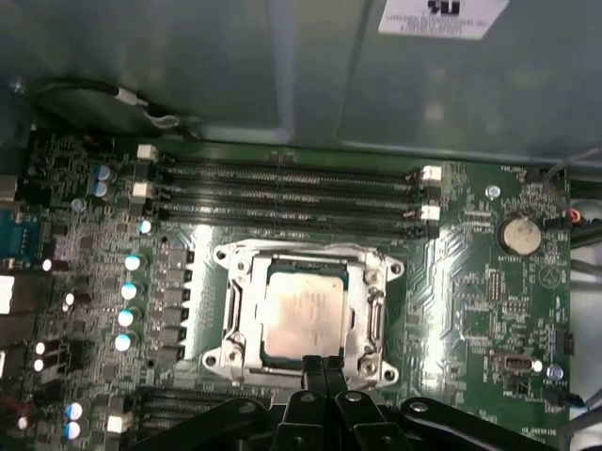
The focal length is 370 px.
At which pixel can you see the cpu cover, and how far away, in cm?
(372, 304), 19.3 cm

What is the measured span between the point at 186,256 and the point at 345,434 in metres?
0.128

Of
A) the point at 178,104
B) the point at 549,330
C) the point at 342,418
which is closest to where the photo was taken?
the point at 342,418

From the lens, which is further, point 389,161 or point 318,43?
point 389,161

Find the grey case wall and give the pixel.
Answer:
(283,66)

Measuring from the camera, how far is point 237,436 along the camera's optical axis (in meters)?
0.098

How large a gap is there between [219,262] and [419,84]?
12.9 cm

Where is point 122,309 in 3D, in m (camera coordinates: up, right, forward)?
(-0.042, -0.092, 0.194)

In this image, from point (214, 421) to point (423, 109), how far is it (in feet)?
0.453

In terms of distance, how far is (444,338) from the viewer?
0.647 ft

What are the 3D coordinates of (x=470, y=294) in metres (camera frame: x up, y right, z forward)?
(-0.035, 0.092, 0.200)

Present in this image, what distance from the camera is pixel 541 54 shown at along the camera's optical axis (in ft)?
0.364

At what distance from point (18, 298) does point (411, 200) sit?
20.0 cm

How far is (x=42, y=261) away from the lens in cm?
20.1

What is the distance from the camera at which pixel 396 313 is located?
7.81 inches

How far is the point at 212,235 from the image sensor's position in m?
0.203

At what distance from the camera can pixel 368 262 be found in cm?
19.8

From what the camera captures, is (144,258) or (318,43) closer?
(318,43)

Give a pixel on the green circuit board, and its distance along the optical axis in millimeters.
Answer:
(470, 283), 200 millimeters

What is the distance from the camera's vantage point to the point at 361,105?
15.7 cm
